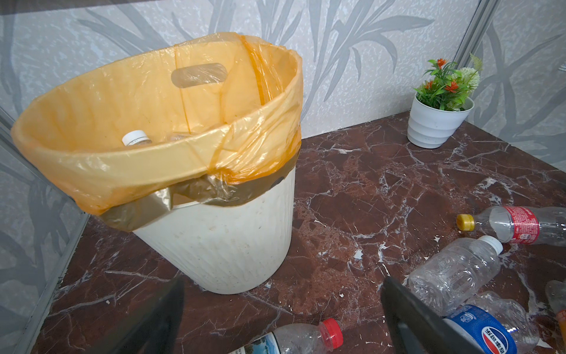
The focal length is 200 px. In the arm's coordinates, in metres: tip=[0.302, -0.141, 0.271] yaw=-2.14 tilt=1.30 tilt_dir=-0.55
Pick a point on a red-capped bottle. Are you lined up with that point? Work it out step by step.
Red-capped bottle: pixel (306, 337)
Where the gripper would land if lowered straight down: below the image
Gap right in the image ≈ 0.022 m
Gap up in the image ≈ 0.025 m
Image right, in the arm's axes = (cos(yaw), sin(yaw)) = (cos(-2.14), sin(-2.14)) = (-0.539, -0.842)
Image up, in the arm's axes = (-sin(yaw), cos(yaw)) = (0.842, -0.539)
Move = gap right · image right + gap up · image up = 0.022 · (-0.539, -0.842) + 0.025 · (0.842, -0.539) = (0.009, -0.032) m
Target = tip + move = (0.302, -0.141) + (0.009, -0.032) = (0.311, -0.173) m
Distance to move = √(0.009² + (-0.032)²) = 0.033 m
Lined up (within 0.02 m)? 0.033 ≥ 0.02, so no
